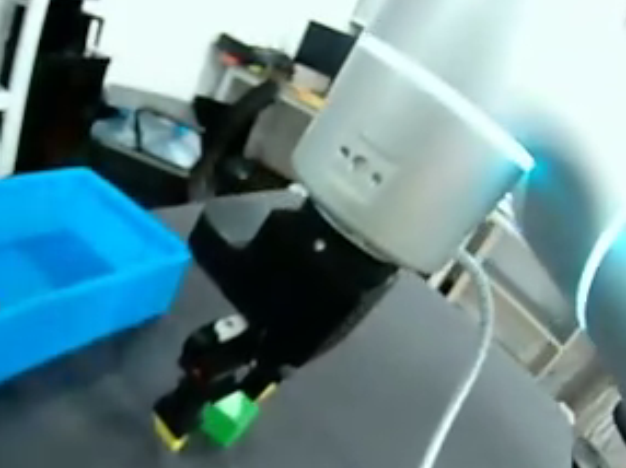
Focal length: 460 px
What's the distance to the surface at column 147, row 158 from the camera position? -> 1202 mm
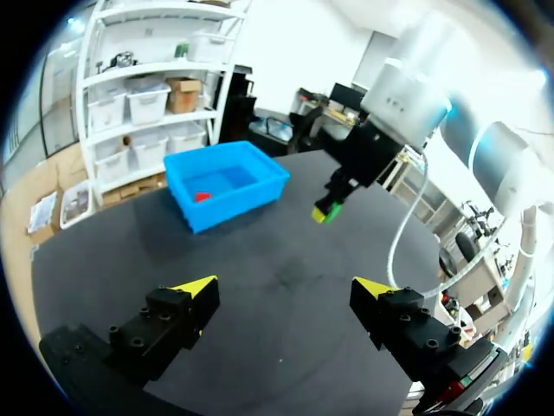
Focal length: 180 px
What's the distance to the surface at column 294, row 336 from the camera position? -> 222 mm
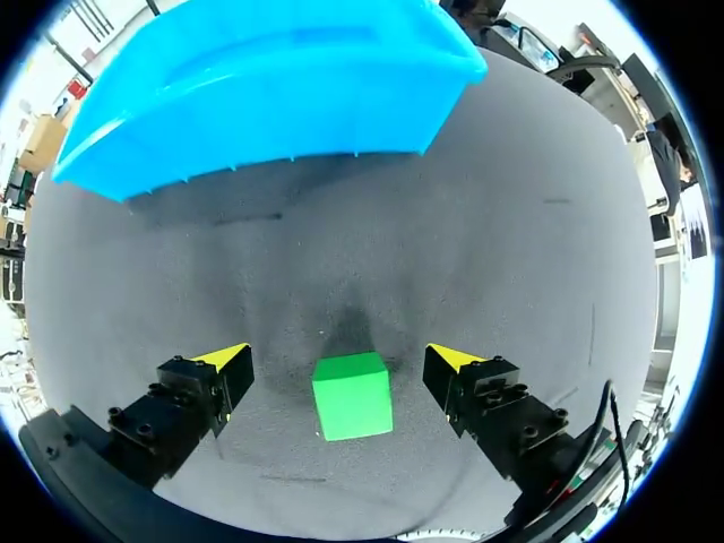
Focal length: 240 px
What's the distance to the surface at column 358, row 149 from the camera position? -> 114 mm
